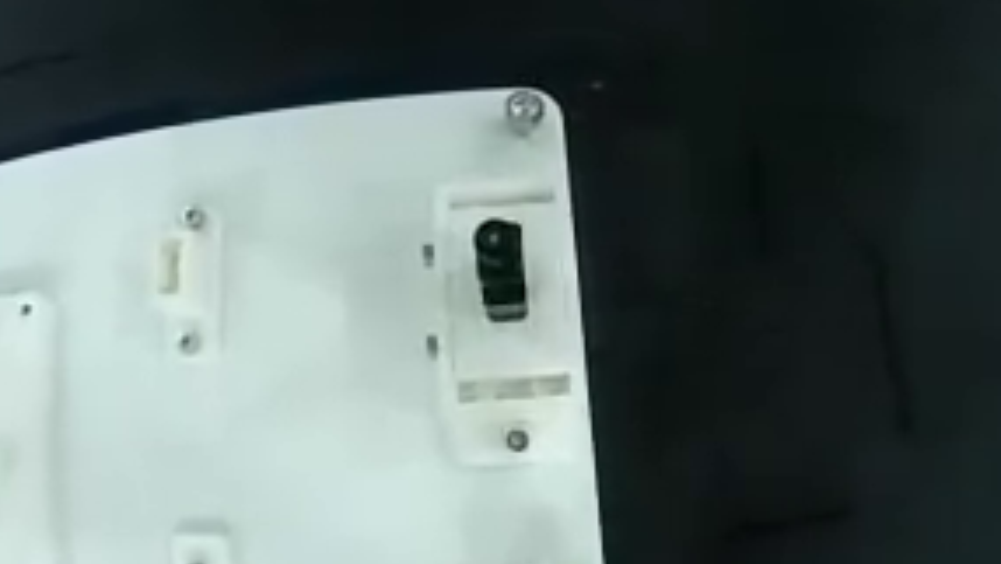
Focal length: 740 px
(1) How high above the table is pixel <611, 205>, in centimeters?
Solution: roughly 0.0 centimetres
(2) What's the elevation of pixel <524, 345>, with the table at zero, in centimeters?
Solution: roughly 2.6 centimetres
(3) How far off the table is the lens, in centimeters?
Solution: roughly 17.0 centimetres
